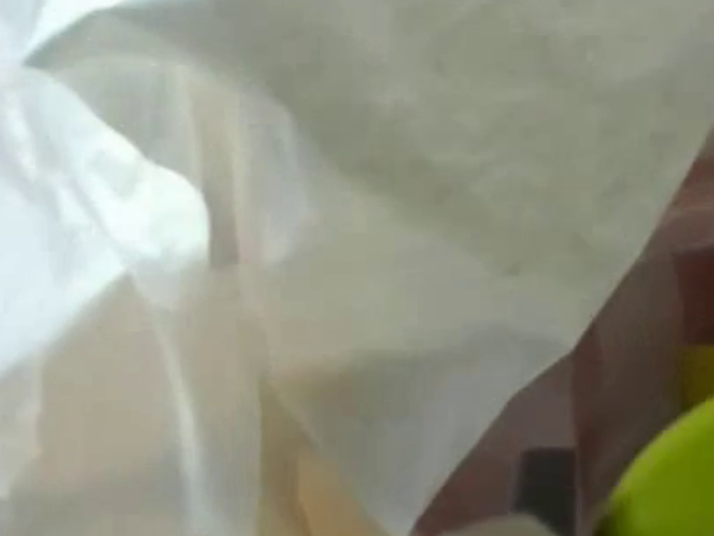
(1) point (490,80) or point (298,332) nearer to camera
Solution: point (490,80)
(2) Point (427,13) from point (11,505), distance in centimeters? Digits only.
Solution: 12
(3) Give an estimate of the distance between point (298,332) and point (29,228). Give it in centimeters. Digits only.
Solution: 6
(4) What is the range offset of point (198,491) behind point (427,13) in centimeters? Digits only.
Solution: 6
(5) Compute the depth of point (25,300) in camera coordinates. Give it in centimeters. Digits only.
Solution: 24
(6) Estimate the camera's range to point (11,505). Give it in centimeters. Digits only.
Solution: 24
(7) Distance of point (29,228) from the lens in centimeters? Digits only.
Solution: 24
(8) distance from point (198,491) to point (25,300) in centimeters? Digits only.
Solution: 4
